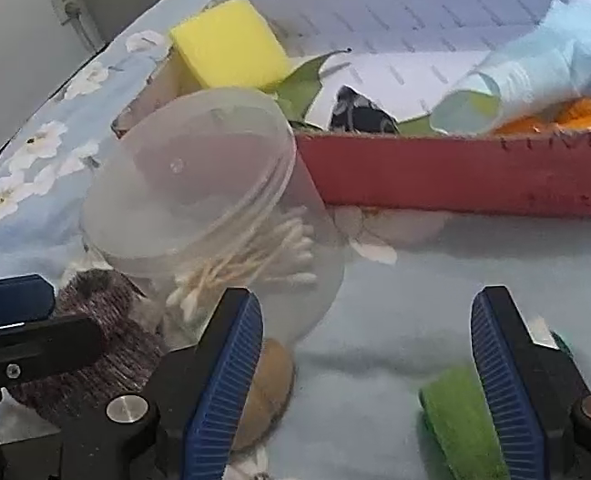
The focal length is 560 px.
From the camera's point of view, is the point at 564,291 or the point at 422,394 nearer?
the point at 422,394

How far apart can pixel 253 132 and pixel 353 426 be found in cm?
11.7

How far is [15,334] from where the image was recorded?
0.547 ft

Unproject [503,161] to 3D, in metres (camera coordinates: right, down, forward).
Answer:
(0.083, -0.030, 0.213)

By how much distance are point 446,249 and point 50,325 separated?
6.47 inches

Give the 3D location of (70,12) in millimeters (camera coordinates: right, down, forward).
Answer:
(-687, -641, 1470)

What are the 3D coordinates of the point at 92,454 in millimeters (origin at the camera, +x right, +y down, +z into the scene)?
(-29, 31, 73)

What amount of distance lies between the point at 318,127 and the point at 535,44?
12.4cm

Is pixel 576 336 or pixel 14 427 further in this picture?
pixel 14 427

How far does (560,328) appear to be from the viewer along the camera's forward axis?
0.20m

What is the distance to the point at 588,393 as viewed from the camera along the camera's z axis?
7.6 centimetres

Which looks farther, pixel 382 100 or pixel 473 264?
pixel 382 100

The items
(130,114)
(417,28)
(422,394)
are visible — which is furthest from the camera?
(417,28)

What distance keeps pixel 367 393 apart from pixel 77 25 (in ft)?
5.32

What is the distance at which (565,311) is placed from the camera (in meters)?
0.20

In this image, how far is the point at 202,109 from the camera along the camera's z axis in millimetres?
231

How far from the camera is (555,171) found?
20.8 centimetres

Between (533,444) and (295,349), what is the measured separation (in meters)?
0.16

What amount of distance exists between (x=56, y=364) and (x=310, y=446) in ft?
0.32

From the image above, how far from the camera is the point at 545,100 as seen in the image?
22.4 centimetres

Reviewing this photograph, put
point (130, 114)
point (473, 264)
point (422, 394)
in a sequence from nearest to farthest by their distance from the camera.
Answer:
point (422, 394) < point (473, 264) < point (130, 114)

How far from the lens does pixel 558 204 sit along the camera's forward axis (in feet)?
0.73

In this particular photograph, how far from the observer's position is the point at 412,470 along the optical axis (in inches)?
7.27
